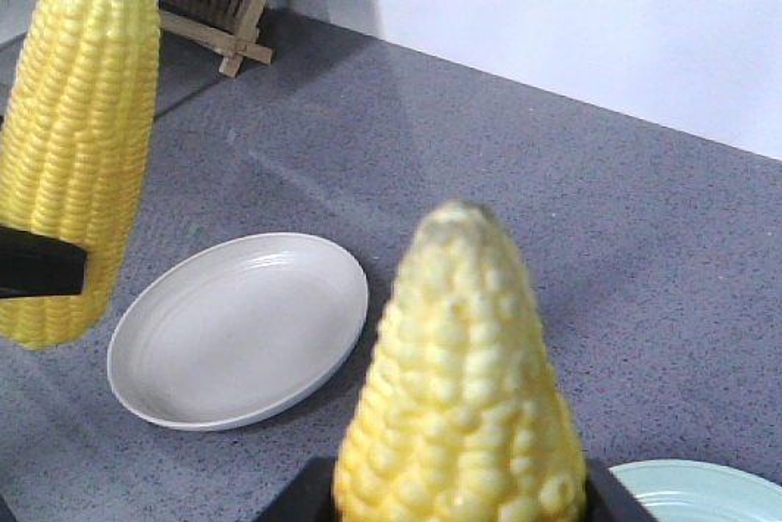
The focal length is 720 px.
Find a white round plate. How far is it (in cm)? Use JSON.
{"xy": [247, 324], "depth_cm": 56.6}
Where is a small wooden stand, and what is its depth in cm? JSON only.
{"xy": [225, 25], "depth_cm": 89.7}
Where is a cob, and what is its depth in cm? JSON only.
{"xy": [68, 172], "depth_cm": 25.1}
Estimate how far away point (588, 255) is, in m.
0.571
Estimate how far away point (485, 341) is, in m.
0.087
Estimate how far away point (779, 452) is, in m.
0.428
